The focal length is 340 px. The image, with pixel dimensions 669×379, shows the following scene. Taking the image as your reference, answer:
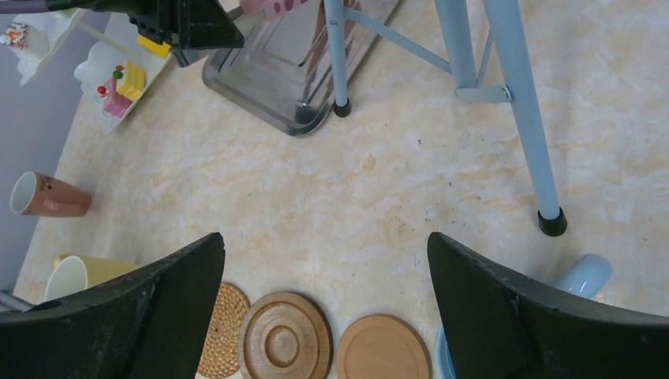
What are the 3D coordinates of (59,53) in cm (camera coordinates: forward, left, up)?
(72.5, 59.3, 29.8)

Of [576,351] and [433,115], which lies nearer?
[576,351]

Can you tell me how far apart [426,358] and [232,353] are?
0.718 feet

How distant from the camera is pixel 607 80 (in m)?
0.294

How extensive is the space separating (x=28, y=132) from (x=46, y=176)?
240mm

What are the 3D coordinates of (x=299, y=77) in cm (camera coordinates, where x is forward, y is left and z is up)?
(45.2, 4.7, 15.1)

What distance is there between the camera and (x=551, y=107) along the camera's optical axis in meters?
0.308

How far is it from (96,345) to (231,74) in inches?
19.86

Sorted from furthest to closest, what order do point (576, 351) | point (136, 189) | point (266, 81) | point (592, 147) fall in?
point (136, 189) → point (266, 81) → point (592, 147) → point (576, 351)

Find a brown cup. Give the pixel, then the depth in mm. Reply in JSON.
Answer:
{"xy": [48, 198], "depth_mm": 528}

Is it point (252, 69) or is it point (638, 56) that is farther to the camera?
point (252, 69)

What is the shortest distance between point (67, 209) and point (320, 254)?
465mm

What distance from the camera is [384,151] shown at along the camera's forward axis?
0.370 m

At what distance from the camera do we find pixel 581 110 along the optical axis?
11.67 inches

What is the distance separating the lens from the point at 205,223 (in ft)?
1.516

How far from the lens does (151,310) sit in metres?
0.086

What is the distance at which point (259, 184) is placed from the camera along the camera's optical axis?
43.7cm

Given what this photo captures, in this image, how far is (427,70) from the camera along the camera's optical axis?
373 mm
